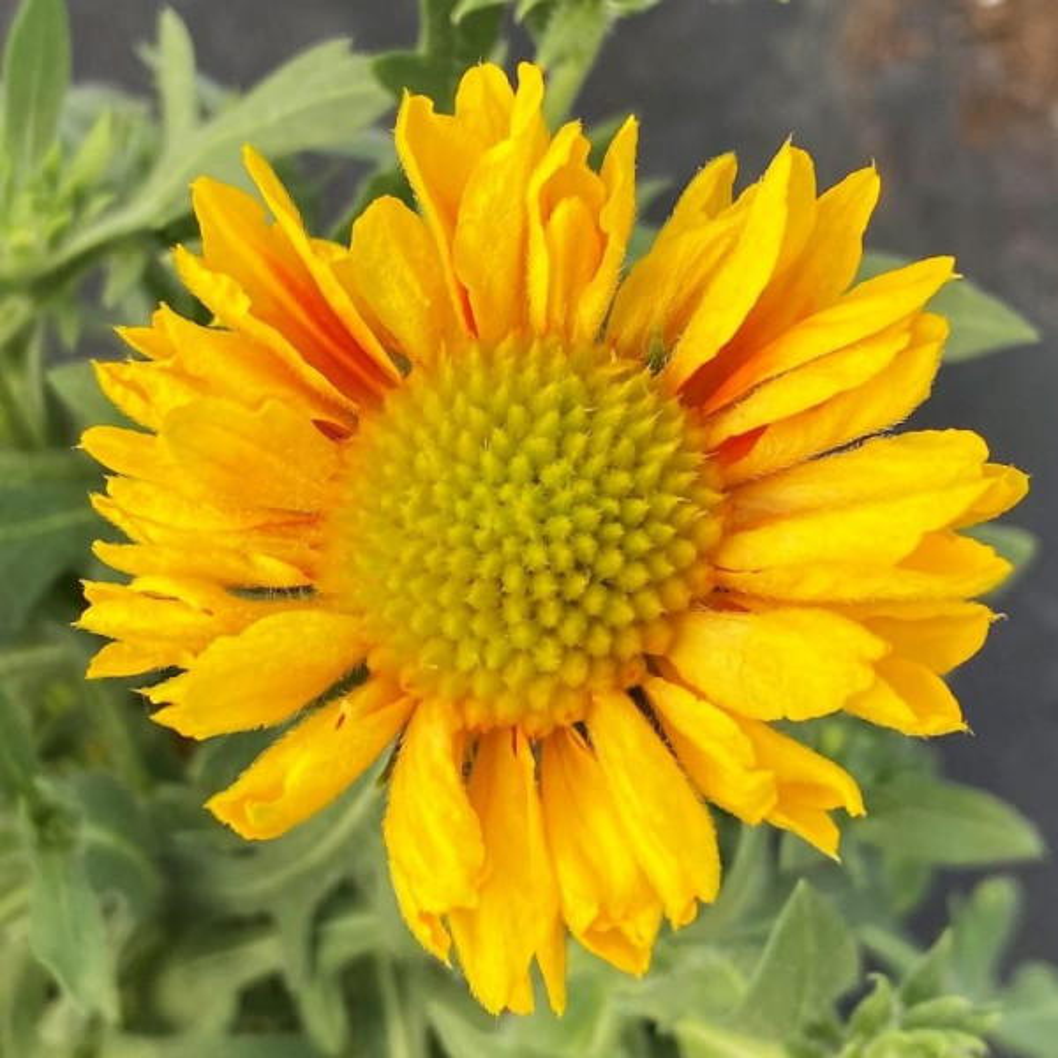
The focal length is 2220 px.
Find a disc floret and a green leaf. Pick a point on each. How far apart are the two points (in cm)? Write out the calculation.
Disc floret: pixel (522, 529), depth ≈ 16.0 cm
Green leaf: pixel (272, 124), depth ≈ 19.8 cm
Gap in the image plane ≈ 4.2 cm
Depth gap = 19.8 − 16.0 = 3.8 cm
Total distance = √(gap in the image plane² + depth gap²) = √(4.2² + 3.8²) = 5.7 cm
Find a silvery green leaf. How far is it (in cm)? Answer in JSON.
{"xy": [69, 919], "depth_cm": 18.4}
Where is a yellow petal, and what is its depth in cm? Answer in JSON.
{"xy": [882, 584], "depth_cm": 14.4}
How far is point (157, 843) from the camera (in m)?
0.21
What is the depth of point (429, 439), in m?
0.16
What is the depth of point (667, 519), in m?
0.16
